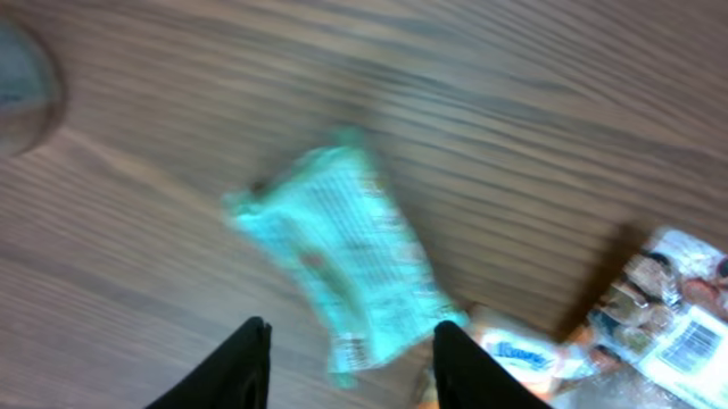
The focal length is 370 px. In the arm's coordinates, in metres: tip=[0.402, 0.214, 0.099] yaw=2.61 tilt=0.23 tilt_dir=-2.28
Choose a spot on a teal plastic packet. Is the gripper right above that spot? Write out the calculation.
Teal plastic packet: at (324, 222)
Spot straight below the gripper: (354, 247)
Error right in the picture ≈ -0.014 m
Error up in the picture ≈ 0.012 m
Picture right, in the arm's axes = (cos(yaw), sin(yaw)) = (cos(2.61), sin(2.61)) = (-0.862, 0.507)
Picture up, in the arm's axes = (-sin(yaw), cos(yaw)) = (-0.507, -0.862)
Move = error right × picture right + error up × picture up = -0.014 × (-0.862, 0.507) + 0.012 × (-0.507, -0.862) = (0.006, -0.017) m
Goal = tip + move = (0.402, 0.214) + (0.006, -0.017) = (0.408, 0.197) m
Length of the move = √(0.006² + (-0.017)²) = 0.018 m
Lined up (within 0.02 m)? 0.018 < 0.02, so yes
